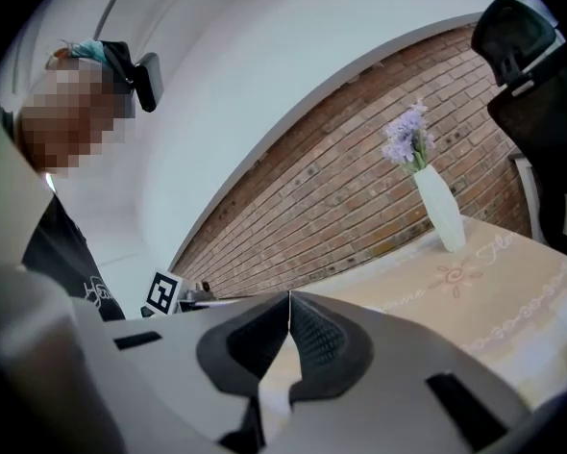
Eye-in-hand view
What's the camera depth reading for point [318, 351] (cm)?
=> 7.2 centimetres
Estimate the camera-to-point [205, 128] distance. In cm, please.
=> 77.2 centimetres
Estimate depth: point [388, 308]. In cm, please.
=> 25.1 centimetres
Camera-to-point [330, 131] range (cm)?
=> 57.6 centimetres
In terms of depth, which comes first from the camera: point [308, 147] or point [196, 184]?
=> point [308, 147]
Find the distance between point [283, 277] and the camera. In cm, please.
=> 89.3 centimetres
